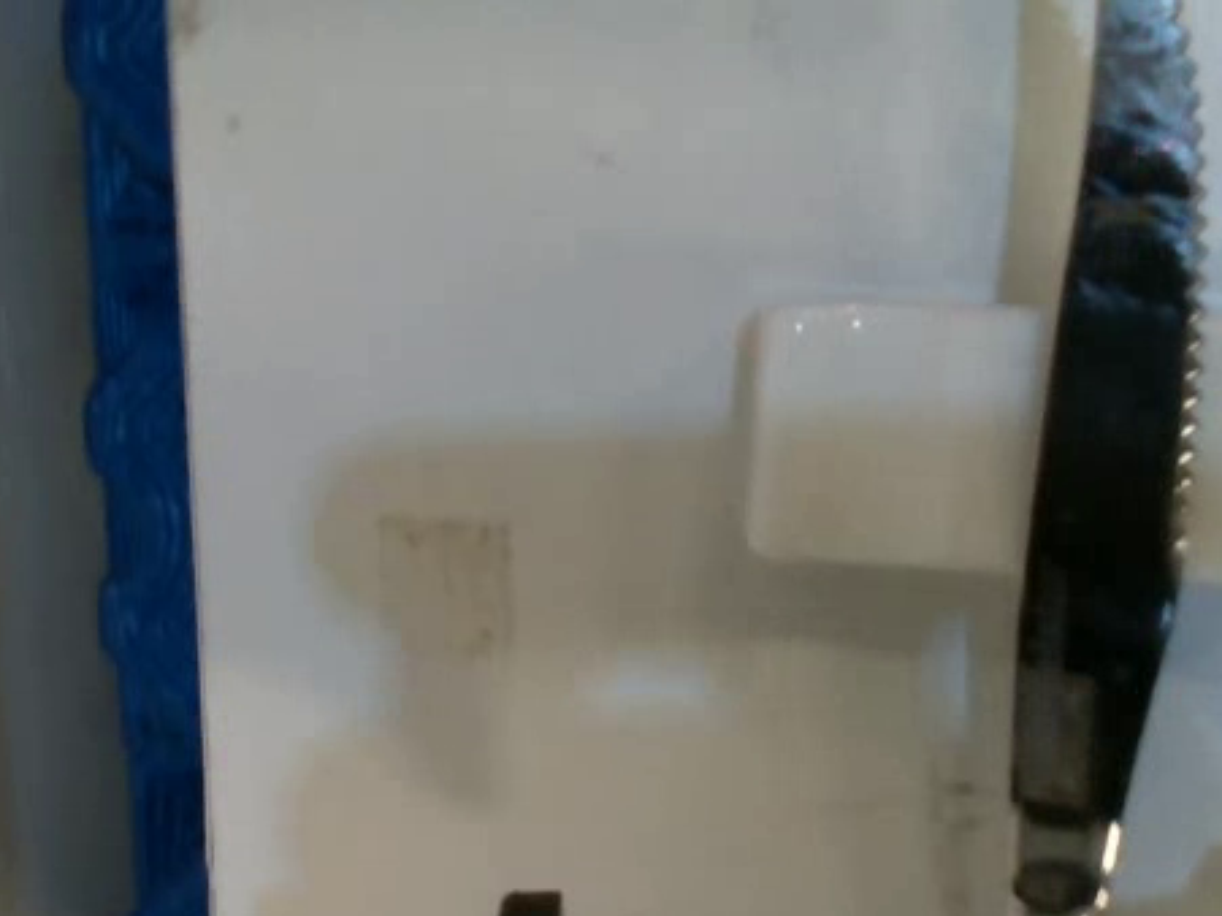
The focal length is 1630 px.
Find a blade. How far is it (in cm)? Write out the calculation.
Location: (1125, 364)
Opposite edges: (1041, 446), (1192, 464)
Span in the image = sqrt((1192 - 1041)^2 + (464 - 446)^2) = 152 px
Real span: about 1.7 cm
Depth = focal length * real span / span in the image = 1630 * 1.7 / 152 = 18.2 cm
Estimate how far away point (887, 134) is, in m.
0.205
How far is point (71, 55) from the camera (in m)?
0.427
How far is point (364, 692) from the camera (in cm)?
23.3
